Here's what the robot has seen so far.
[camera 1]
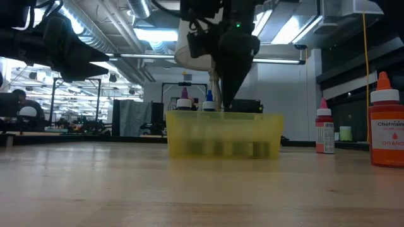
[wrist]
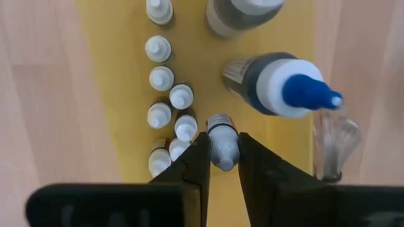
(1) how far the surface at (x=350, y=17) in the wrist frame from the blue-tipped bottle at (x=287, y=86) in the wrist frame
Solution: ~16.2cm
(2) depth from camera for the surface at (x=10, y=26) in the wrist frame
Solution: ~16.6cm
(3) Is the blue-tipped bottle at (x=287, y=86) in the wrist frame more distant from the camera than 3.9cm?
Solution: yes
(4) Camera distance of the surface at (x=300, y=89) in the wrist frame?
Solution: ~8.6cm
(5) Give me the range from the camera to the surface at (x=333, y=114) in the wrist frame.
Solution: ~18.0cm
